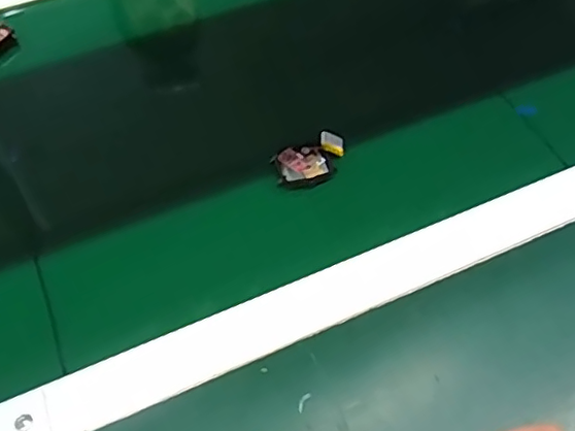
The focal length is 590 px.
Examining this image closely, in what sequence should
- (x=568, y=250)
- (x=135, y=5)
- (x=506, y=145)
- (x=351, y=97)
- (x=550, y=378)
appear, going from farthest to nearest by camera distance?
(x=351, y=97) > (x=135, y=5) > (x=506, y=145) > (x=568, y=250) > (x=550, y=378)

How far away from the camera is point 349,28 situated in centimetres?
138.4

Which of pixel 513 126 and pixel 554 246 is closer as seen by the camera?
pixel 554 246

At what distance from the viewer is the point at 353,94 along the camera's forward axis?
1.42m

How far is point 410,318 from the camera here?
40.6 cm

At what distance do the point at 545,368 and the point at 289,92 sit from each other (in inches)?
41.76

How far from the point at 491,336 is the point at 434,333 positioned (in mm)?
38

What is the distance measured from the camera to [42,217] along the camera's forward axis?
2.954 feet

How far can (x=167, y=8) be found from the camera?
116.4cm

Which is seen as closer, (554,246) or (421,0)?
(554,246)

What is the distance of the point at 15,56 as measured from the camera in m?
0.58

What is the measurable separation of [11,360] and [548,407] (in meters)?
0.38

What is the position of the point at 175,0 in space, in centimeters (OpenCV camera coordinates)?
(-21.8, -41.9, 115.7)

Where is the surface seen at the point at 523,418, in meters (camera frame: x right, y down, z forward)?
(0.148, 0.127, 0.371)

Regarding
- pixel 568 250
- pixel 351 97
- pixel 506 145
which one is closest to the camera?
pixel 568 250

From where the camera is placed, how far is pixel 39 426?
36.7 cm

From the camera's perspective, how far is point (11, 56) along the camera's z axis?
574 millimetres

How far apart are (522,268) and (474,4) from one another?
1184mm

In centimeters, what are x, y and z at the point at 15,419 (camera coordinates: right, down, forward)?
(-16.8, 12.6, 36.8)

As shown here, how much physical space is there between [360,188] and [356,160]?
2.4 centimetres

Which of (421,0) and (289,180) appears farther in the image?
(421,0)

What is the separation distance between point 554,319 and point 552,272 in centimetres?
3.5

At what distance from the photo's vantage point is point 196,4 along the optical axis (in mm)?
1171
